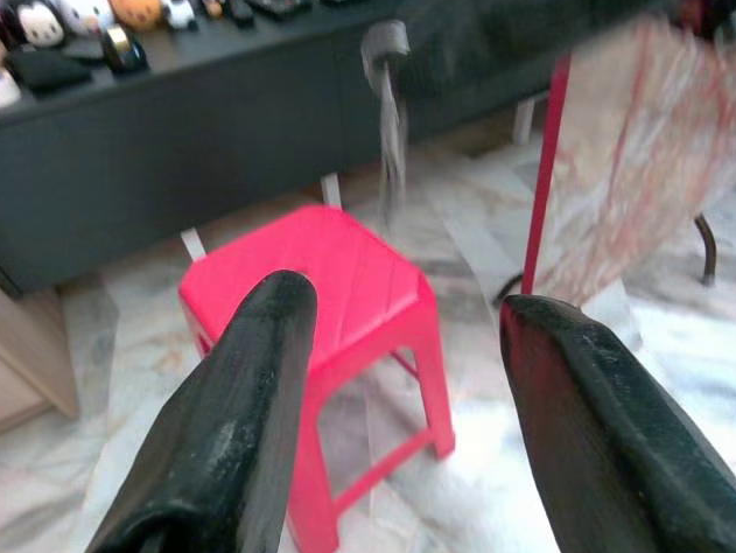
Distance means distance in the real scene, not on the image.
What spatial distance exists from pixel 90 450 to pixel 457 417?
0.738 m

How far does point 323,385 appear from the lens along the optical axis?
543 mm

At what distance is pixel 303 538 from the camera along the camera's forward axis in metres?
0.718

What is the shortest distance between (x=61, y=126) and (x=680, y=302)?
52.79 inches

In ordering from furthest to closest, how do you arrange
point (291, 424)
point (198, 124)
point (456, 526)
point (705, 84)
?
point (198, 124) > point (456, 526) > point (705, 84) > point (291, 424)

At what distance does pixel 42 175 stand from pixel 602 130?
91.6 cm

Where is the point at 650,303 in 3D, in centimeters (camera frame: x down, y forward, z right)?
(6.4, 110.5, 66.3)

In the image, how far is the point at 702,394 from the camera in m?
0.927

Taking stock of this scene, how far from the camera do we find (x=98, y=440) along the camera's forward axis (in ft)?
3.170

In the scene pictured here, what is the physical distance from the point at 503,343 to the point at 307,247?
0.581 m

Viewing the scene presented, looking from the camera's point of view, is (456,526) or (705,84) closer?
(705,84)

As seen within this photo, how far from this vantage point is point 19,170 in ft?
2.756

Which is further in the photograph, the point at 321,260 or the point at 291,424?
the point at 321,260

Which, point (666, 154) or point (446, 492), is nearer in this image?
point (666, 154)

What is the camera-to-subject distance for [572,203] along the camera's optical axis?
591mm

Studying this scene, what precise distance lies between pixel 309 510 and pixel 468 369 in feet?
1.548

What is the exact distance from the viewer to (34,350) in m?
0.941

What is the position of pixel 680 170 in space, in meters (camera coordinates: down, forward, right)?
(-0.170, 0.755, 0.504)

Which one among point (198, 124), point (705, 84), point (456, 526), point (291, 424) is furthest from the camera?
point (198, 124)

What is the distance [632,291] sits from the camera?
1139mm

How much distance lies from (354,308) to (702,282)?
3.291ft

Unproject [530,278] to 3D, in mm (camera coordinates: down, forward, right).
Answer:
(2, 654, 224)

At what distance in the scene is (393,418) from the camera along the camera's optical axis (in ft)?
3.111
